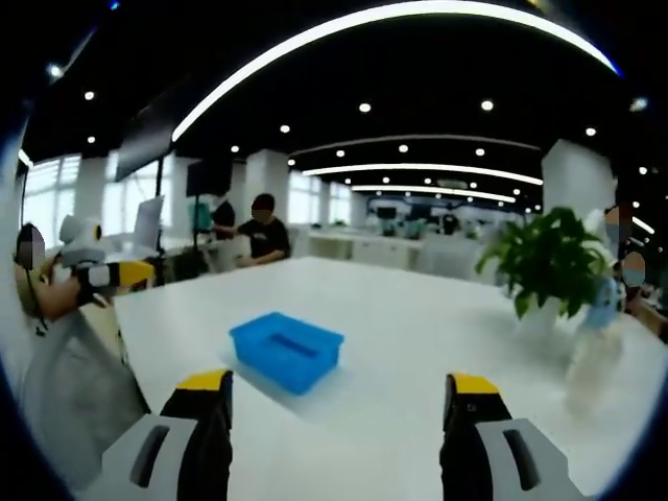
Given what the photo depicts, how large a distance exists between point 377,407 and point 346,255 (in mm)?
3756

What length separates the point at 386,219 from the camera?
17.209 feet

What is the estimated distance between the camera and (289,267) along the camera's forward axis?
3.660 feet

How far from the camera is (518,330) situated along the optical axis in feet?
1.495

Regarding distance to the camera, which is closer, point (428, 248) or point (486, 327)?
point (486, 327)

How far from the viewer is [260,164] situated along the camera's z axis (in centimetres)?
361.0

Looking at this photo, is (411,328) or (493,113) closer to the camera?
(411,328)

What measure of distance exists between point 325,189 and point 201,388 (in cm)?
571.9

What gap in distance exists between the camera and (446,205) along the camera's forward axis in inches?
183.44

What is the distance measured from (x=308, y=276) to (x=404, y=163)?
4.300m

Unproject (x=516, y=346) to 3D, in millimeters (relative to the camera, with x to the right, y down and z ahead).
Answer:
(434, 191, 380)

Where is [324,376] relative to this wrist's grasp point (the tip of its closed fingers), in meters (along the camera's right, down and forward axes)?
(-0.025, 0.117, 0.207)

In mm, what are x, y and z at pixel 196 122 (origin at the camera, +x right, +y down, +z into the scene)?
(-2226, -2300, 2425)

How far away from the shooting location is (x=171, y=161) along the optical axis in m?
2.848

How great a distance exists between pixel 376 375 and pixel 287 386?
0.485 feet

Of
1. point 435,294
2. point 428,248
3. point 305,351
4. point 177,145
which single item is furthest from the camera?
point 177,145

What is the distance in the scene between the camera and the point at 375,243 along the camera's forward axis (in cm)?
280.9

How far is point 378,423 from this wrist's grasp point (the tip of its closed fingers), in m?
0.185

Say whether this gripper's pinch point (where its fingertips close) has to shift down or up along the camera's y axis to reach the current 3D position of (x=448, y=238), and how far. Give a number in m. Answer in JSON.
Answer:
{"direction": "up", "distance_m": 0.274}

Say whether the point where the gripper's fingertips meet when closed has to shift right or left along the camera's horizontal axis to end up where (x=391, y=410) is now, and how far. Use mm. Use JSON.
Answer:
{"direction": "right", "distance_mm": 73}

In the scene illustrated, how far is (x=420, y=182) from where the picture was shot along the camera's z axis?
15.710ft

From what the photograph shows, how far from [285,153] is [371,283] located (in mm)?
3993

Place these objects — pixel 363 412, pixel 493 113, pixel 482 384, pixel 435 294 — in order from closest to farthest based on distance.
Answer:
pixel 482 384, pixel 363 412, pixel 435 294, pixel 493 113

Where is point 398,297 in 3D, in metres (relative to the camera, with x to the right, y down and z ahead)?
(0.210, 0.106, 0.735)

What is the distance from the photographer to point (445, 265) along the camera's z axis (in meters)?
1.490

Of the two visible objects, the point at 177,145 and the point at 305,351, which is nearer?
the point at 305,351

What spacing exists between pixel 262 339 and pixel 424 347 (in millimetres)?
335
